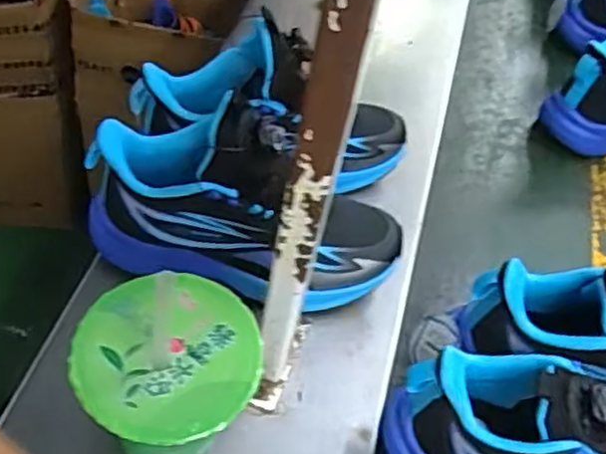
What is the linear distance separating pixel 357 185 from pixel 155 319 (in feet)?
0.941

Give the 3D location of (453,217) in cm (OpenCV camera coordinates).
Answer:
(13.6, -0.9, 66.1)

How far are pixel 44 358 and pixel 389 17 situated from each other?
1.810 ft

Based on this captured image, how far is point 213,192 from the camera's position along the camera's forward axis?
1.505 ft

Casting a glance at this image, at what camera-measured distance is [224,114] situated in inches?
17.64

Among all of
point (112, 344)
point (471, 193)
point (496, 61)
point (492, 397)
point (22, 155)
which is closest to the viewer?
point (112, 344)

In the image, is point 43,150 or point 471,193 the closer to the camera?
point 471,193

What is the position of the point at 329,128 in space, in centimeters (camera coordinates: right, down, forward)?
(1.0, -4.3, 30.5)

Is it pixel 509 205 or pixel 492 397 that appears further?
pixel 509 205

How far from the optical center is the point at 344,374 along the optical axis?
0.499 m

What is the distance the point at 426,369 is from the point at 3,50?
0.887 m

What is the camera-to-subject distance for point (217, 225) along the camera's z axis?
1.577 ft

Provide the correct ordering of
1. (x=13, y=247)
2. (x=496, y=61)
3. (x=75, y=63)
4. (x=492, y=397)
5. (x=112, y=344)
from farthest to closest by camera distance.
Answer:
(x=13, y=247), (x=75, y=63), (x=496, y=61), (x=492, y=397), (x=112, y=344)

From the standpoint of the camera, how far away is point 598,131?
707 millimetres

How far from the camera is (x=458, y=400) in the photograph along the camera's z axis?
417 millimetres

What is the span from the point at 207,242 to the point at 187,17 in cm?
98.3

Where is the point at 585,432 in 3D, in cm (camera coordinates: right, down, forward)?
(15.9, 11.7, 41.5)

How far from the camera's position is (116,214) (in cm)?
49.8

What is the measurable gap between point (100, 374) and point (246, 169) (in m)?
0.182

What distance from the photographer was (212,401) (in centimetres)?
33.9

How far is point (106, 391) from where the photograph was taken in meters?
0.333

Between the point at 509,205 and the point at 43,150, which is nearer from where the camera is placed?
the point at 509,205

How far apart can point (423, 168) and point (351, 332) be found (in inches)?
7.08
